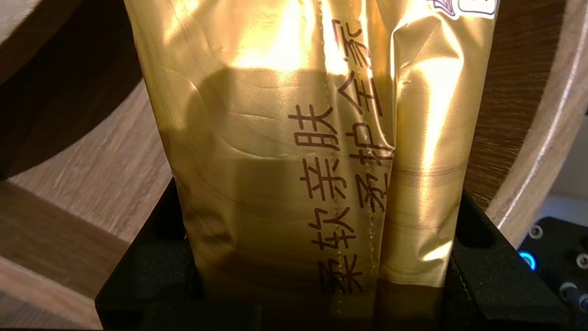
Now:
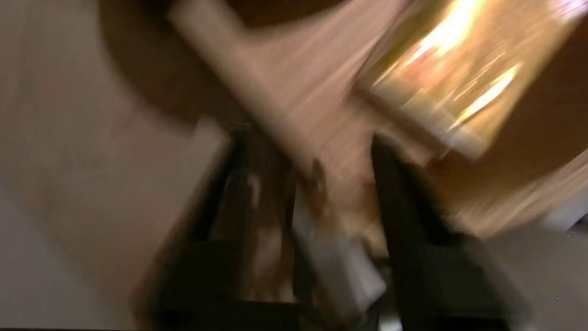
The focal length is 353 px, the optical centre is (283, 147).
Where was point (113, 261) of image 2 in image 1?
out of view
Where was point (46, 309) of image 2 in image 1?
out of view
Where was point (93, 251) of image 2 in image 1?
out of view
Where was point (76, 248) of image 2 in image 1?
out of view
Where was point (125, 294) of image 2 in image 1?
out of view
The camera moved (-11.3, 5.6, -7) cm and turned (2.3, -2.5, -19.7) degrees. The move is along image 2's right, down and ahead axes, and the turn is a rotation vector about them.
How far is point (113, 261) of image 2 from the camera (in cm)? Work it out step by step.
Same point in image 1: out of view, so can't triangulate
Estimated depth ~ 84.0 cm
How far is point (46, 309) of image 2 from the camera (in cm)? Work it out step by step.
Same point in image 1: out of view, so can't triangulate
Estimated depth ~ 70.7 cm
